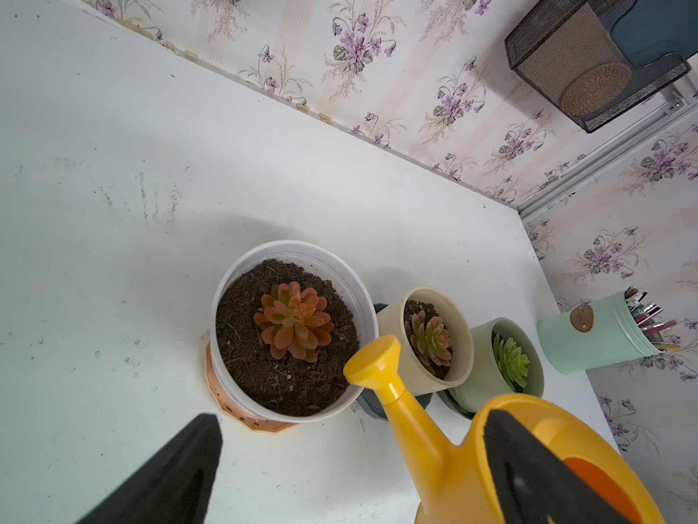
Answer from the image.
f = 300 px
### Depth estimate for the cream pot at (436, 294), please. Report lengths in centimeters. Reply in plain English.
Relative to the camera, the cream pot at (436, 294) sits at a depth of 35.2 centimeters.

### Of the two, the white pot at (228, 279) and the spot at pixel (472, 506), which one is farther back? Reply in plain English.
Given the white pot at (228, 279) and the spot at pixel (472, 506), the farther one from the lens is the white pot at (228, 279).

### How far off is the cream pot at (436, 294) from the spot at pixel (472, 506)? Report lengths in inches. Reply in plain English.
The spot at pixel (472, 506) and the cream pot at (436, 294) are 8.7 inches apart.

